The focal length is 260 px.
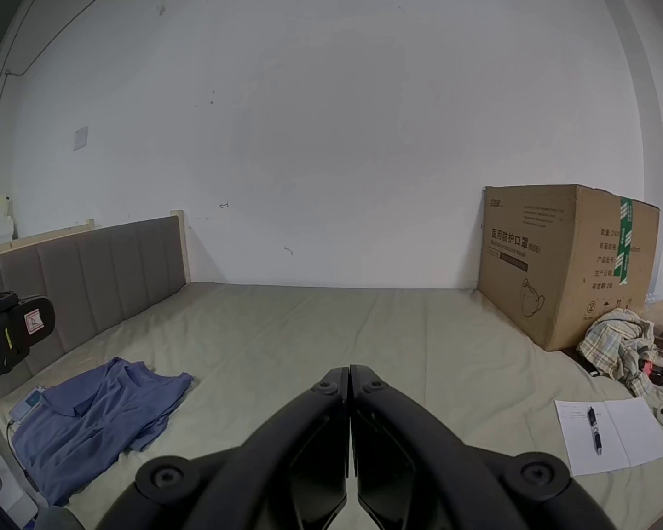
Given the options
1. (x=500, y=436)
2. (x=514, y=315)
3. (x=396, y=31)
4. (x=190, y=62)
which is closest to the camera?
(x=500, y=436)

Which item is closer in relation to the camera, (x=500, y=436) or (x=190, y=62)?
(x=500, y=436)

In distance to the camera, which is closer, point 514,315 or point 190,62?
point 514,315

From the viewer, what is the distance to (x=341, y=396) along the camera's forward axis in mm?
84

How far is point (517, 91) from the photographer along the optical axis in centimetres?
85.1

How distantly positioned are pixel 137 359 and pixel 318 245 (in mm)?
860

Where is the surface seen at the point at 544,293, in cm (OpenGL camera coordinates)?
(64.4, -9.3, -61.7)

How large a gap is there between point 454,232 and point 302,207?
2.314 feet

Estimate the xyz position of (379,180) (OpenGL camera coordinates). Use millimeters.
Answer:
(207, 367, -1083)

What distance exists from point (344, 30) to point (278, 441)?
4.707 ft

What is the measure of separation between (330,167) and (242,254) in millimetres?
596

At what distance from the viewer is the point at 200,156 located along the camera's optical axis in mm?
1157

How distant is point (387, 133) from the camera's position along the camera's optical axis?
1025mm

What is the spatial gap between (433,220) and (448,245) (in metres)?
0.139

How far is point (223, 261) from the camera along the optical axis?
1279 millimetres

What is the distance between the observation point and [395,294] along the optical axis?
3.611ft

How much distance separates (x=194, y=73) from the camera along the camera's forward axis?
3.424 feet

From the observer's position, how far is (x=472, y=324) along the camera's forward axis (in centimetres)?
78.8

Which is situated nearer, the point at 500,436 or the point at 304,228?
the point at 500,436

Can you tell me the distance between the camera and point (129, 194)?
4.166 feet

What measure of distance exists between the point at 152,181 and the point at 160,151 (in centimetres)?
17.8

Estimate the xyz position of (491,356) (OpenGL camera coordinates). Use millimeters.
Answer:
(431, -257, -597)

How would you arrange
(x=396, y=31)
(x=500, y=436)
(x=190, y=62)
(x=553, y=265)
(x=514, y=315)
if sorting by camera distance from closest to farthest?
(x=500, y=436)
(x=553, y=265)
(x=514, y=315)
(x=396, y=31)
(x=190, y=62)
